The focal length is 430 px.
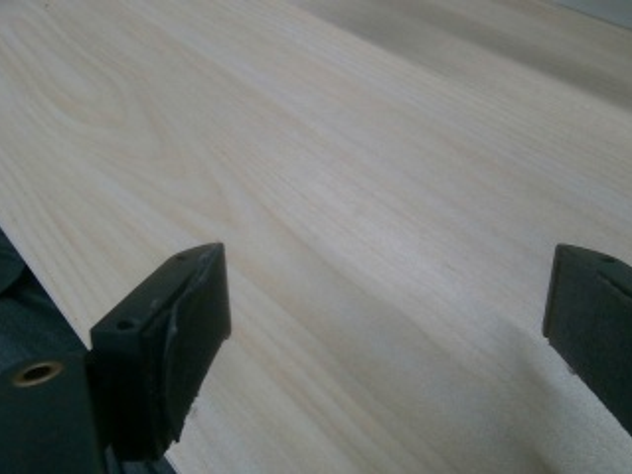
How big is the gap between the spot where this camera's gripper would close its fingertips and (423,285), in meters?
0.03

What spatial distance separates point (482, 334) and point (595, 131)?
0.08m

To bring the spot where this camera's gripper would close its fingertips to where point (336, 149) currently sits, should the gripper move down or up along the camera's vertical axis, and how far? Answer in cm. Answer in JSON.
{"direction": "up", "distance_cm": 3.9}

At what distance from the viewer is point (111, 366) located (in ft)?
0.21

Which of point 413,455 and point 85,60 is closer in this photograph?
point 413,455

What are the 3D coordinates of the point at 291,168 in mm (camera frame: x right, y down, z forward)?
(-9, -25, 162)

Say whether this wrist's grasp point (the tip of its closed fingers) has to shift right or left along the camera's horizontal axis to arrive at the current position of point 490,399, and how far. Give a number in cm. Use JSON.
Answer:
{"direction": "right", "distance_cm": 3.0}

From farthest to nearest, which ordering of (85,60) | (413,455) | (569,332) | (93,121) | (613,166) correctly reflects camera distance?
(85,60)
(93,121)
(613,166)
(413,455)
(569,332)

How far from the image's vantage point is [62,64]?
0.23 m

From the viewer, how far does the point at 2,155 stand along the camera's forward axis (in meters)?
0.20

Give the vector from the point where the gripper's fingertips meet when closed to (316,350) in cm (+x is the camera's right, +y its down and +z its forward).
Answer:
(-1.7, 2.8, 1.8)

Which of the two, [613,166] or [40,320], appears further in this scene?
[40,320]

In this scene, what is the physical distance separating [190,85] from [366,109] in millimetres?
83

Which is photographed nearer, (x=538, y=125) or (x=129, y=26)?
(x=538, y=125)

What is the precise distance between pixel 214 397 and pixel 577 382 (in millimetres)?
102

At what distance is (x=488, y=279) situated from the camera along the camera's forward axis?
0.414 feet

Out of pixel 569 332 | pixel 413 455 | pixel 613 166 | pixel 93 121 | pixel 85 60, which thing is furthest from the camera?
pixel 85 60

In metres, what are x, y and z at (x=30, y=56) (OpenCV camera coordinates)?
(-0.150, -0.095, 0.236)

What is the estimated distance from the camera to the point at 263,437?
12.2cm

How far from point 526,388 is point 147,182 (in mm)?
152

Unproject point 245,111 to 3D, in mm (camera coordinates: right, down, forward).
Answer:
(-29, -52, 181)

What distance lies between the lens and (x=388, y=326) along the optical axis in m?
0.13

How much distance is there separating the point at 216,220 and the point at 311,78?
0.07 meters

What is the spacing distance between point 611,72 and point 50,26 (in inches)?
10.83

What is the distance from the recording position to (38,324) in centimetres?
24.8

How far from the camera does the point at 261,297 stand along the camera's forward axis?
141 mm

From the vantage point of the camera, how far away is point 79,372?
6.3cm
